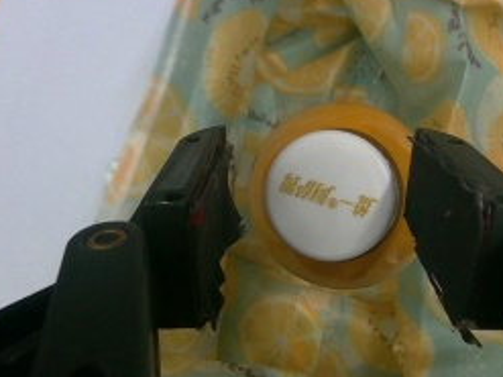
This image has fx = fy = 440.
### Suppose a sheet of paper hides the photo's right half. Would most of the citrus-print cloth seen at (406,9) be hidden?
yes

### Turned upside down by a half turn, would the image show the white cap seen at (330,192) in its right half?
no

